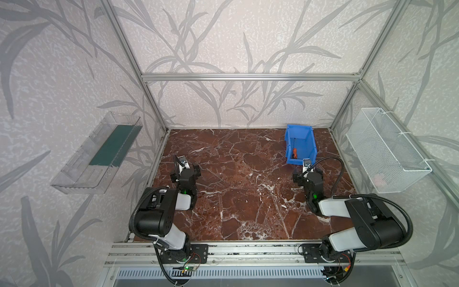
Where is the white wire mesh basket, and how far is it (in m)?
(389, 160), 0.656 m
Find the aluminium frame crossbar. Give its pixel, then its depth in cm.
(353, 77), 96.0 cm
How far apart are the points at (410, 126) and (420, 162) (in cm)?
16.0
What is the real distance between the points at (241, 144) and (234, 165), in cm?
16.6
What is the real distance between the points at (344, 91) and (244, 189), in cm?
83.5
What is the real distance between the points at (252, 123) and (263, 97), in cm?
21.9
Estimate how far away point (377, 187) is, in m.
0.733
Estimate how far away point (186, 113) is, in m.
1.186
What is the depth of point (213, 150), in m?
1.118
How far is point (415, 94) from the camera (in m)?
0.692
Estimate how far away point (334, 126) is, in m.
1.239
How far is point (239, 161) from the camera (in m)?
1.069
